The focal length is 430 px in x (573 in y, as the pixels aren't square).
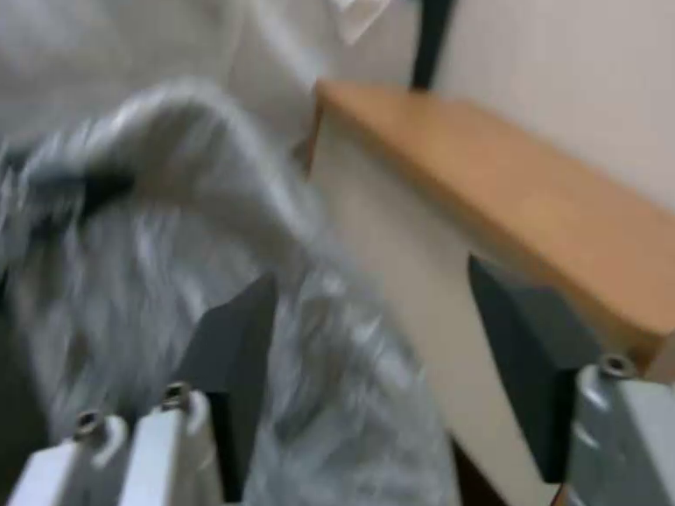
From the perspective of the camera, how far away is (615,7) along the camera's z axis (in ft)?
1.817

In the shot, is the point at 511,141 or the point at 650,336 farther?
the point at 511,141

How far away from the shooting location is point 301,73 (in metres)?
0.576

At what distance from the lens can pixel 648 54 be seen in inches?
20.95

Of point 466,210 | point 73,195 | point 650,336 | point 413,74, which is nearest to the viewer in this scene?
point 73,195

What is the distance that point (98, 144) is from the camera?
0.203 metres

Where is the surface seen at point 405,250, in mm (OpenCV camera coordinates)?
(69, -2, 429)

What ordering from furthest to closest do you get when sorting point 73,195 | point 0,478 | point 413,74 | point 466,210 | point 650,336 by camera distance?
point 413,74, point 0,478, point 466,210, point 650,336, point 73,195

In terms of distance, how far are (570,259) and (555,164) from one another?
260 millimetres

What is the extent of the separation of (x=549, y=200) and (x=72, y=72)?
443 millimetres

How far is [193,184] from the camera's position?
8.48 inches

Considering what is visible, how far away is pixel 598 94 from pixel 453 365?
0.397 meters

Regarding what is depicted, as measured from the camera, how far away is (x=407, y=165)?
1.308 feet

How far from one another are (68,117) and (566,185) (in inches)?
19.99

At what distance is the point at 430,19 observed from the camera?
0.737 meters

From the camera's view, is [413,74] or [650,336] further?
[413,74]

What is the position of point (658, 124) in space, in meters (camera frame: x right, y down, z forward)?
(0.411, -0.123, 0.532)

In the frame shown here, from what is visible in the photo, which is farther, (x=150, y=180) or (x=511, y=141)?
(x=511, y=141)

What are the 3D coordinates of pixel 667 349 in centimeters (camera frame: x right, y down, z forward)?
(22.1, 4.9, 27.8)

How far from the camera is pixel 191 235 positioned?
21.9 centimetres

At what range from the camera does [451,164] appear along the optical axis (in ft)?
1.347

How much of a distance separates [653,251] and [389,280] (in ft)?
0.812

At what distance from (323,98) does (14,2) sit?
0.287 metres
